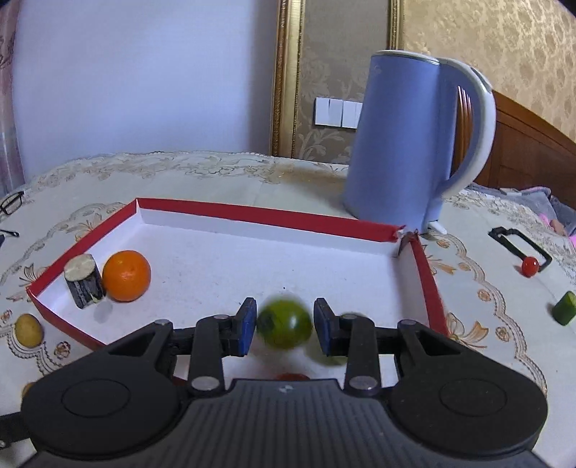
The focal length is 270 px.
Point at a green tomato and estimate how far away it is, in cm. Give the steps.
Location: (284, 324)
Endpoints: (261, 335), (307, 311)
Apparent size = sqrt((307 - 261)^2 + (335 - 311)^2) = 52 px
True size: about 2.8 cm
Depth = focal length * true size / apparent size = 270 * 2.8 / 52 = 14.5 cm
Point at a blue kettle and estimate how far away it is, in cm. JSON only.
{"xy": [399, 181], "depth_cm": 29.7}
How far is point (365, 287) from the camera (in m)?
0.227
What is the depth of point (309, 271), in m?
0.244
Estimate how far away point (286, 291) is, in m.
0.222
